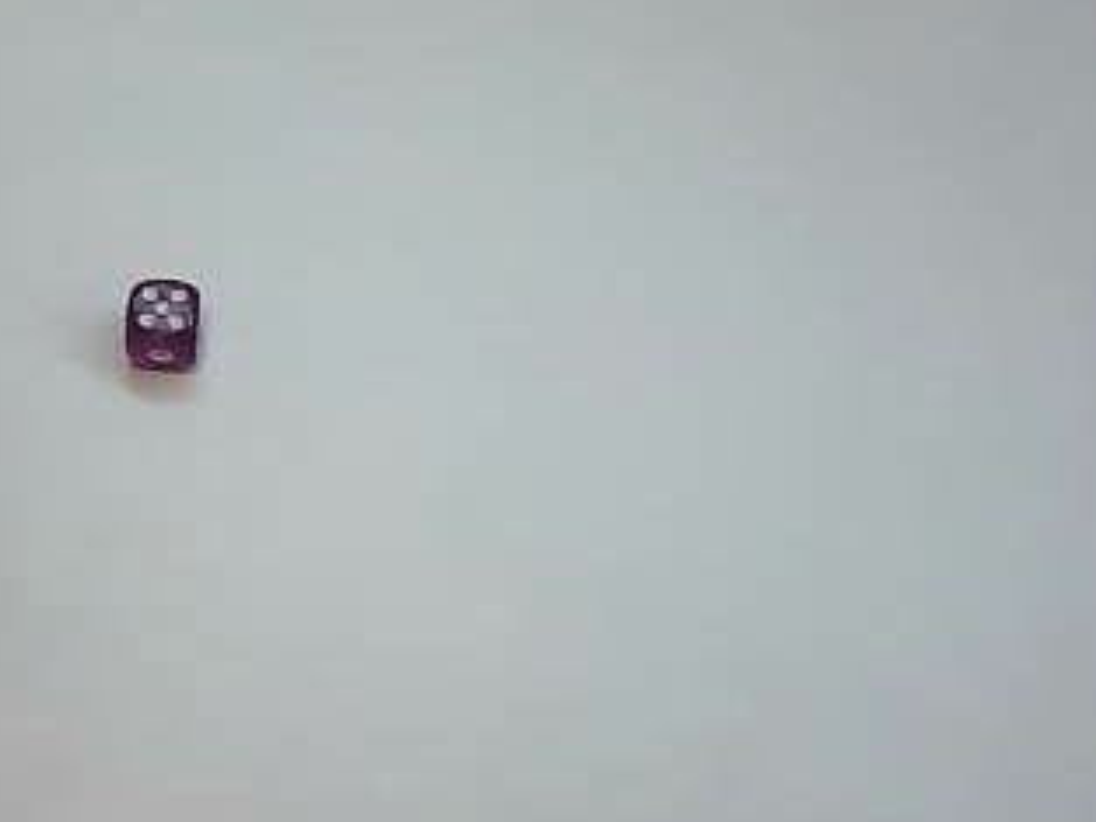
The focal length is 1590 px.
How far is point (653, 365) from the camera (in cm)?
27.6
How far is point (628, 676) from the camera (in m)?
0.25
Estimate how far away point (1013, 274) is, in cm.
28.7
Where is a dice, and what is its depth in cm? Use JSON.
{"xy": [162, 306], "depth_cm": 26.3}
